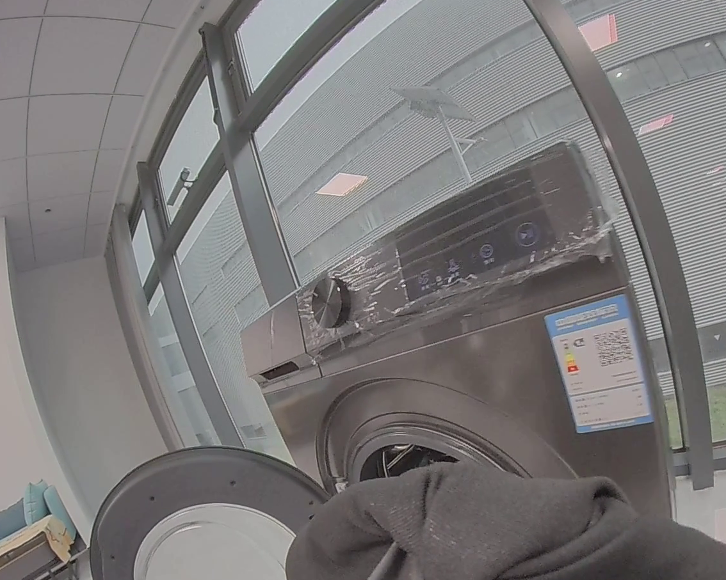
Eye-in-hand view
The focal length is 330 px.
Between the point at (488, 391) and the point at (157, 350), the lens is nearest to the point at (488, 391).
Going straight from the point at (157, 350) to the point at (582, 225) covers three hundred sixty-one centimetres.
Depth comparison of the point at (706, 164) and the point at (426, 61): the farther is the point at (426, 61).
